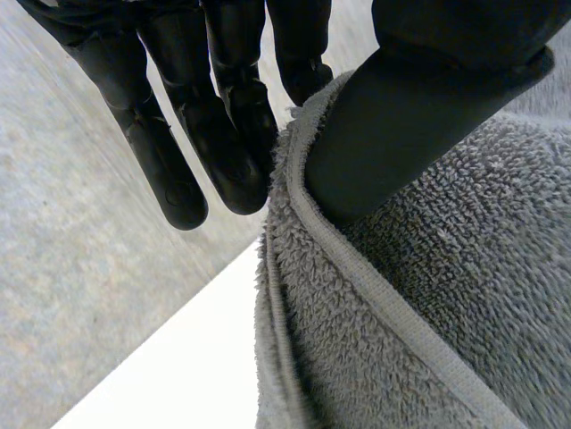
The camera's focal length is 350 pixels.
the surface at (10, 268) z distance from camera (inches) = 22.5
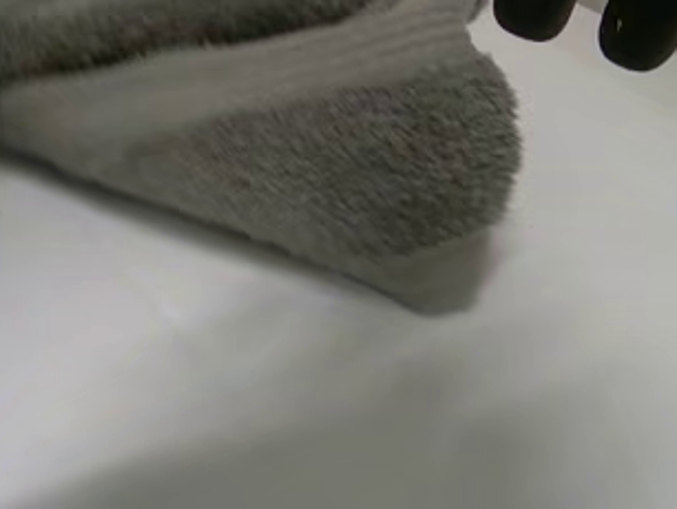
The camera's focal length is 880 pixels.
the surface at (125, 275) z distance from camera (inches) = 10.0
